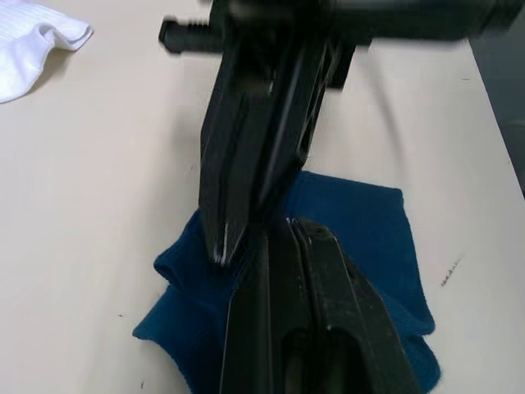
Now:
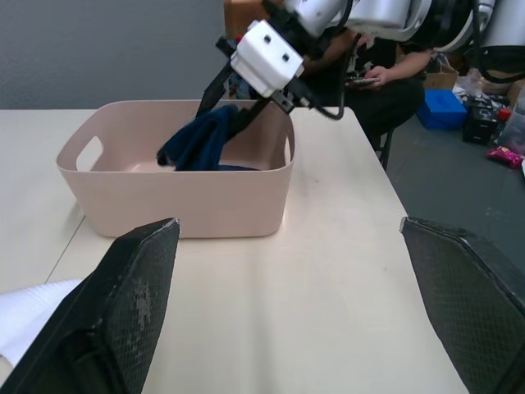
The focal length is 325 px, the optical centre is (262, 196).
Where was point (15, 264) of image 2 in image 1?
out of view
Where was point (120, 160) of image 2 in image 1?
out of view
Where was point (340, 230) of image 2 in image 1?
out of view
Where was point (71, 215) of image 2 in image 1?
out of view
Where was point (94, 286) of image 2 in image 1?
on the gripper
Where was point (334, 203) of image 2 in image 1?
out of view
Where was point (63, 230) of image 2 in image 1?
out of view
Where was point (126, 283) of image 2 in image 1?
on the gripper
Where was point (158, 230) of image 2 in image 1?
on the gripper
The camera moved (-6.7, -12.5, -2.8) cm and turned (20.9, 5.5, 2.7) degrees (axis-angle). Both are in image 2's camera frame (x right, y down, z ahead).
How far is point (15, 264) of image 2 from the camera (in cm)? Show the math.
Same point in image 1: out of view, so can't triangulate
Depth by eye ≈ 33.8 cm
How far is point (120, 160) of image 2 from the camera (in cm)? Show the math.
Same point in image 1: out of view, so can't triangulate
Depth by eye ≈ 43.5 cm
